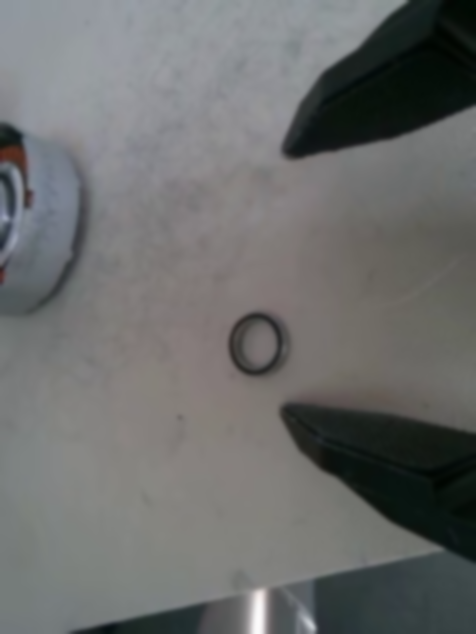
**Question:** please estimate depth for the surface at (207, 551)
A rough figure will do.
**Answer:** 5in

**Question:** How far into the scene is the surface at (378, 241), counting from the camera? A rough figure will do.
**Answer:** 4in

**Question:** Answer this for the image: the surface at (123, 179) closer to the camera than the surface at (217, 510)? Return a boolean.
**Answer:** False

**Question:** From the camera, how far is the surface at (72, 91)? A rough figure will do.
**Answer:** 8in

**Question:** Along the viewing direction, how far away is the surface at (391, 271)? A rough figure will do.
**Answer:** 4in

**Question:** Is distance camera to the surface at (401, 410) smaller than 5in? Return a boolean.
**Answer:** True

